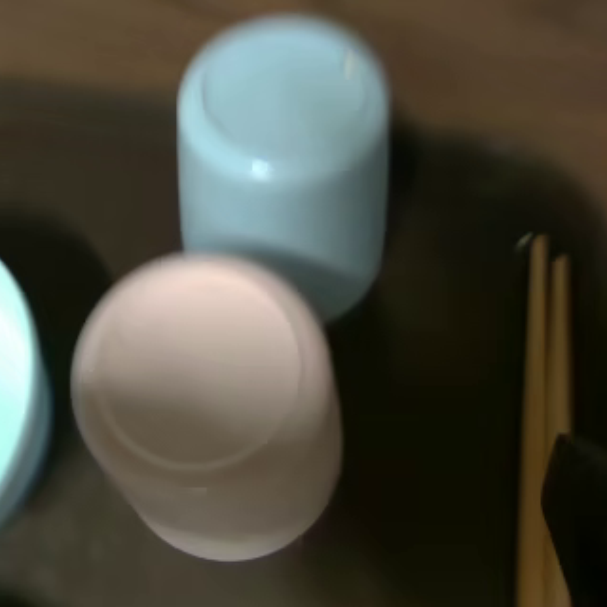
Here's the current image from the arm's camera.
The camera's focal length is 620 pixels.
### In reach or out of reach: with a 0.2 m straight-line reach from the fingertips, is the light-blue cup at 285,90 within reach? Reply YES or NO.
YES

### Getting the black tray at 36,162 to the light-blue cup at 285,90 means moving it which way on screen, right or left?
right

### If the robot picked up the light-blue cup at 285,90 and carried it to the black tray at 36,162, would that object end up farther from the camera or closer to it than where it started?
farther

